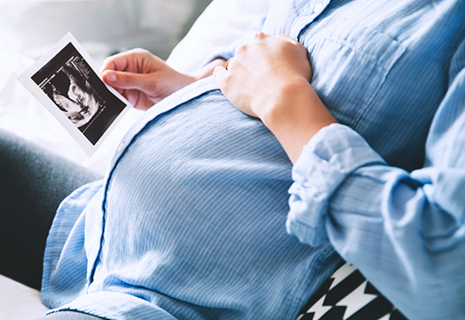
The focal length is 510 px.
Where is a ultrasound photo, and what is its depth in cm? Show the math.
Pixel: (78, 93)
Edges: (50, 59), (107, 128)
Span in the image = √((107 - 50)² + (128 - 59)²) = 89 px
True span ≈ 11.1 cm
Distance from the camera = focal length × true span / span in the image = 510 × 11.1 / 89 = 63.6 cm
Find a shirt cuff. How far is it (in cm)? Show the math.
Pixel: (323, 178)
Edges: (294, 235), (350, 128)
Span in the image = √((350 - 294)² + (235 - 128)²) = 121 px
True span ≈ 10.3 cm
Distance from the camera = focal length × true span / span in the image = 510 × 10.3 / 121 = 43.4 cm
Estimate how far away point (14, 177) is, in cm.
67.6
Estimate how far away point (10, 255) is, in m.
0.67
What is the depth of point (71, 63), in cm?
63.5
